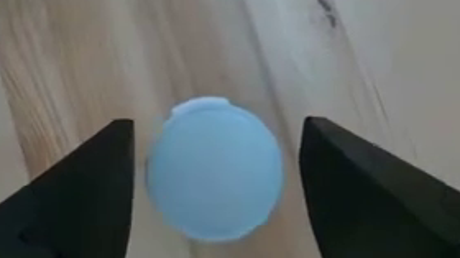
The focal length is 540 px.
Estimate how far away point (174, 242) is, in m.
0.159
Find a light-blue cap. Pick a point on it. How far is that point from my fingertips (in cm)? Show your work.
Where the fingertips would meet: at (224, 144), depth ≈ 10.9 cm
Light-blue cap: at (214, 170), depth ≈ 9.9 cm
Forward = object depth - fingertip depth = 9.9 - 10.9 = -1.0 cm
Right of the fingertips ≈ -0.3 cm
Down from the fingertips ≈ 0.3 cm
Distance = sqrt(forward^2 + right^2 + down^2) = sqrt((-1.0)^2 + (-0.3)^2 + 0.3^2) = 1.1 cm
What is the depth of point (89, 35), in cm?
16.6
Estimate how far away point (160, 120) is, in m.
0.163
